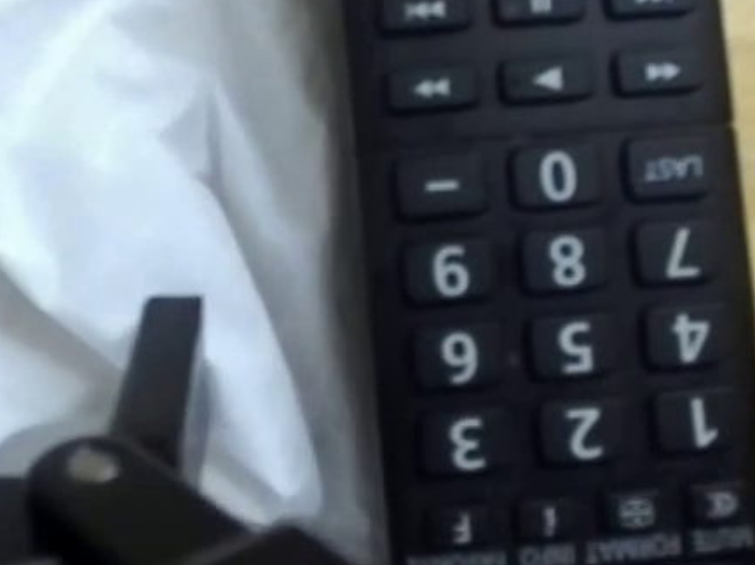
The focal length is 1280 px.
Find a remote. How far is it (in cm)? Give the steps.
Position in the image: (578, 461)
Edge pixels: (360, 205), (736, 165)
Span in the image = sqrt((736 - 360)**2 + (205 - 165)**2) = 378 px
Real span ~ 4.8 cm
Distance from the camera = focal length * real span / span in the image = 1280 * 4.8 / 378 = 16.3 cm
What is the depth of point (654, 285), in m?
0.159
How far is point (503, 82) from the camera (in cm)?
15.9
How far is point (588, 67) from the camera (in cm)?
16.0
